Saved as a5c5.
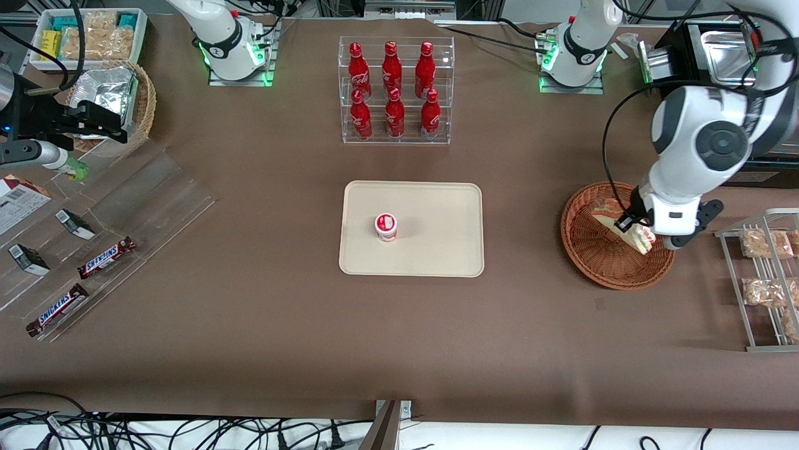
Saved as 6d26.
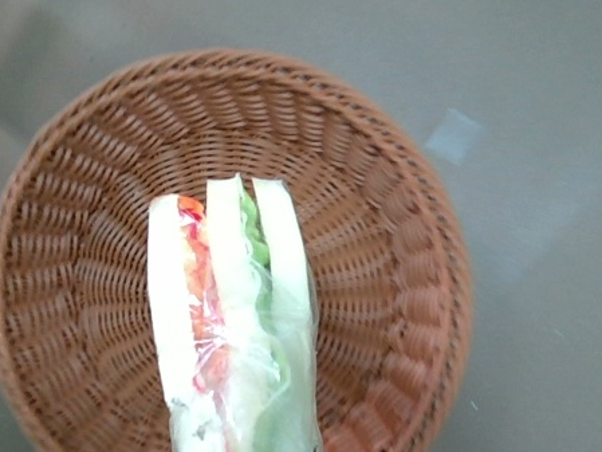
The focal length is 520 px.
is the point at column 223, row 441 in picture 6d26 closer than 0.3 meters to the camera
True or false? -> true
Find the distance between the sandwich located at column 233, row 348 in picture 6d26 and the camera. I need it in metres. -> 0.133 meters
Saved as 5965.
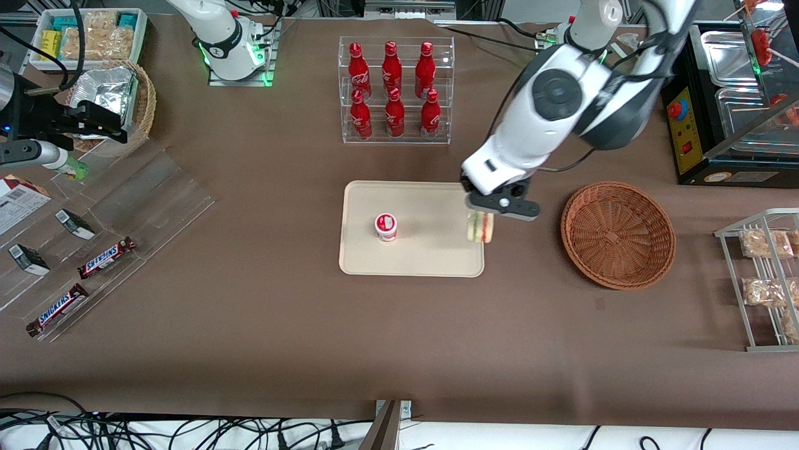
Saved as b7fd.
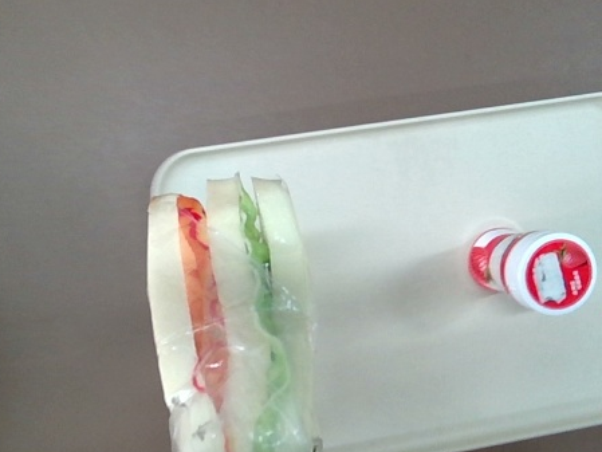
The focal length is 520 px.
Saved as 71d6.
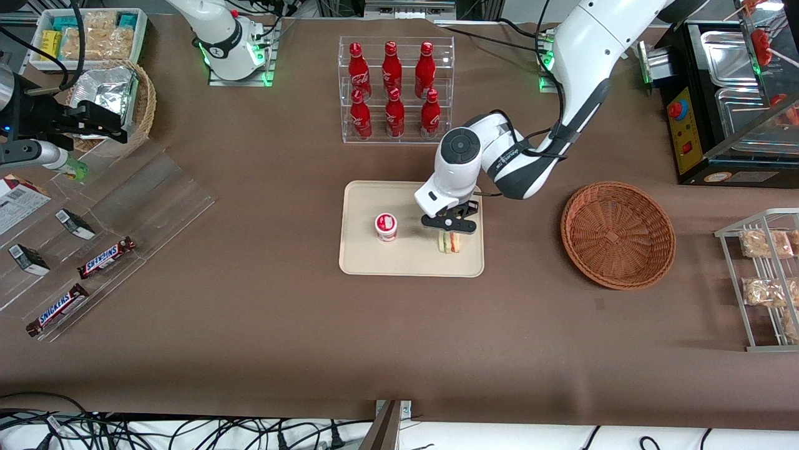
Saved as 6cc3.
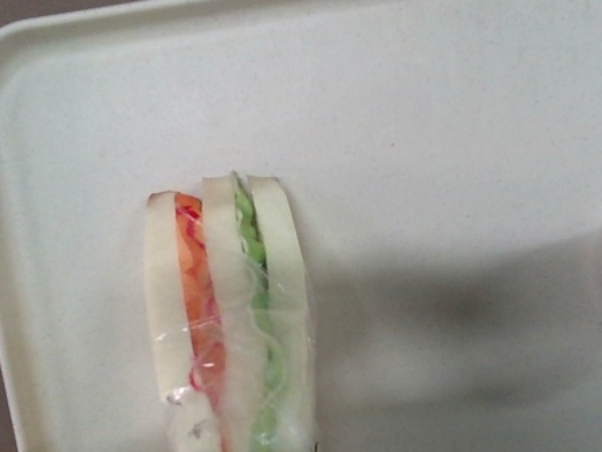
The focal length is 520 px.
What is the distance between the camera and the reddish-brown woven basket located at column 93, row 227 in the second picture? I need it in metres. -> 0.353 meters
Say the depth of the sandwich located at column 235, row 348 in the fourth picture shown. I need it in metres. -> 0.134 meters
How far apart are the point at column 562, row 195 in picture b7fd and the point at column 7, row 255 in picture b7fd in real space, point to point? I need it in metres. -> 0.428 meters
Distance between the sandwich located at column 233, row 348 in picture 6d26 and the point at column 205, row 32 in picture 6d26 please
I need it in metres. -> 0.283 meters
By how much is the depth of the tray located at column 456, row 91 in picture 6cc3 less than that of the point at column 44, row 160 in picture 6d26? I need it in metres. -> 0.120 meters
